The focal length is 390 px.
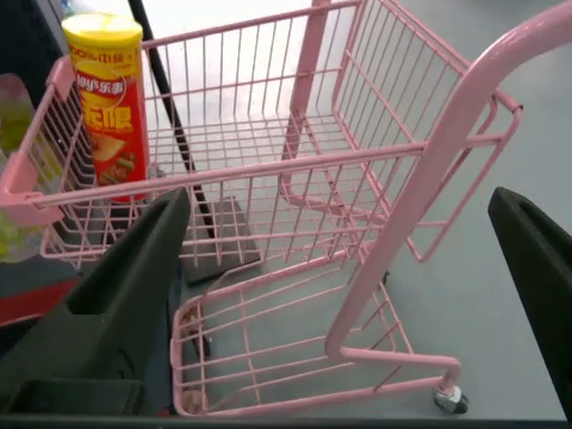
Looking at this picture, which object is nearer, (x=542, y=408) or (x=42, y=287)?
(x=42, y=287)

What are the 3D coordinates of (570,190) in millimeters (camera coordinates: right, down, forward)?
(986, -85, 1303)

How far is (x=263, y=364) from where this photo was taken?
0.901m

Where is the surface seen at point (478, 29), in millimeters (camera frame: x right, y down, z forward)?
(1128, -1084, 2233)

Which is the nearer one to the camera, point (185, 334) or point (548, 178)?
point (185, 334)

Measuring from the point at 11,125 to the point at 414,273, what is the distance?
0.929 m

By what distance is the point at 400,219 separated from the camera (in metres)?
0.370

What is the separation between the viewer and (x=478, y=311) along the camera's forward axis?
0.978m

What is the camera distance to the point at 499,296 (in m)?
0.999

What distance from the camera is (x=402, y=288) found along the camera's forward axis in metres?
1.033

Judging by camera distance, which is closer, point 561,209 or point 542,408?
point 542,408

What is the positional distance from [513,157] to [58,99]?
1462mm

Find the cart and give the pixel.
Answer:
[405,179]

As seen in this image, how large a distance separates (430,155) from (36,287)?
0.536 m

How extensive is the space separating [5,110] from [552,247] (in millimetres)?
677

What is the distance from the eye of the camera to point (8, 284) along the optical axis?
1.831ft

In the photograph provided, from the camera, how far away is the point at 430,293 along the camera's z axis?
3.327ft

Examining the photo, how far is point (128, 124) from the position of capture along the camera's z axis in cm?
43.8
